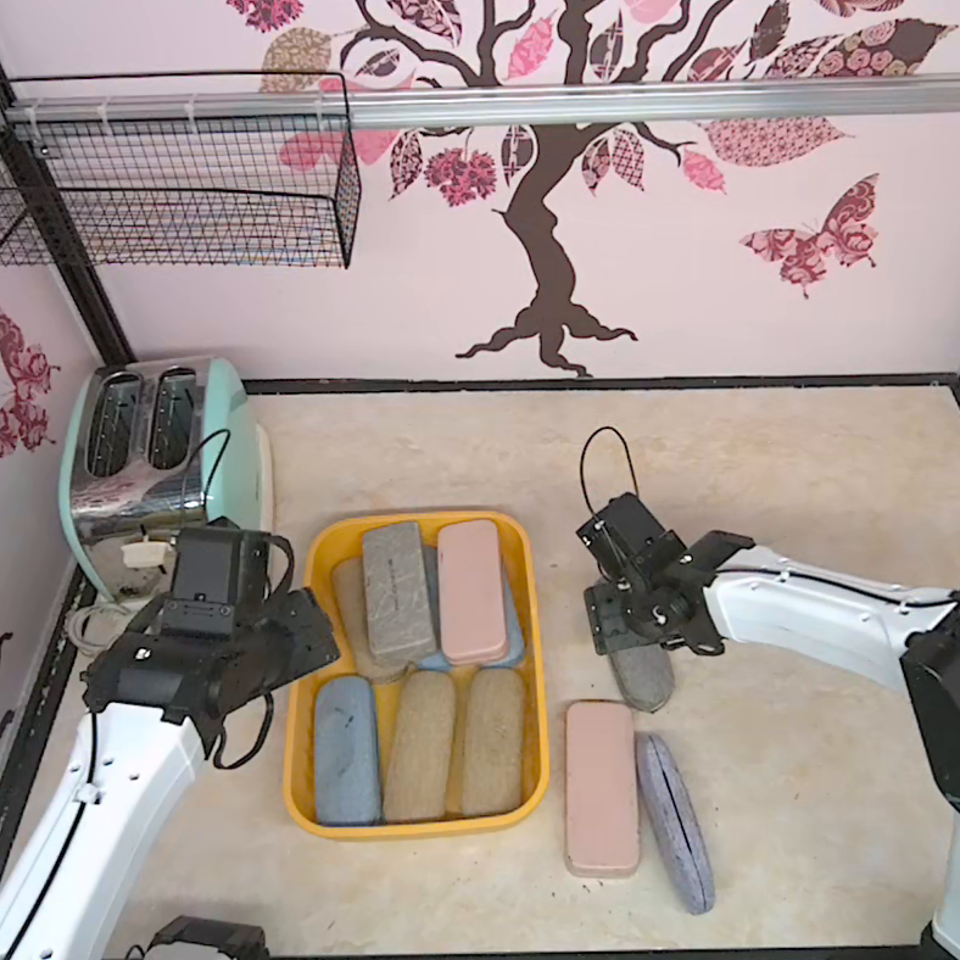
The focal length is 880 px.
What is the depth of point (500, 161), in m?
1.03
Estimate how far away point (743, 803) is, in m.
0.87
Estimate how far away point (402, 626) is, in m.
0.91
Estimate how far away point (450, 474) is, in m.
1.14
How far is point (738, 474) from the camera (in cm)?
114.4
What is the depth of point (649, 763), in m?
0.84
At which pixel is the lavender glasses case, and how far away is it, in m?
(669, 803), 0.812 m
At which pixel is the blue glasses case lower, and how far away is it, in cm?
(434, 662), 92.0 cm
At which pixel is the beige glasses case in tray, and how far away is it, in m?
(490, 744), 0.868 m
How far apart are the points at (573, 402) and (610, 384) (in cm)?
6.1
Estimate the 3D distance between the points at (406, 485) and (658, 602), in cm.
51.3
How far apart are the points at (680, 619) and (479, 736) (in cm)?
29.2
